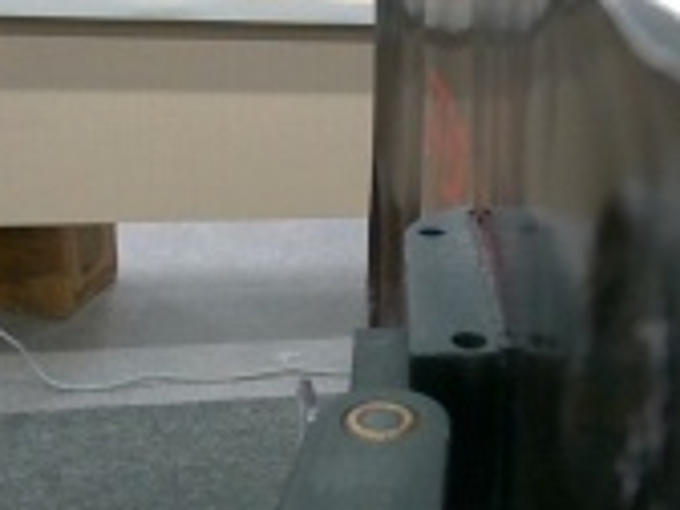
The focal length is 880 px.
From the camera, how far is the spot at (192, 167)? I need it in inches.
58.8 in
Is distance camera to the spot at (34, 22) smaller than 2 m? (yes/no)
yes
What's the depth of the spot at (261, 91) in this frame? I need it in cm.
144.7 cm
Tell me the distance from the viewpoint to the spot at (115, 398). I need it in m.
1.625 m
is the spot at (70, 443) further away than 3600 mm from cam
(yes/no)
no
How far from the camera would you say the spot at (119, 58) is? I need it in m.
1.396 m
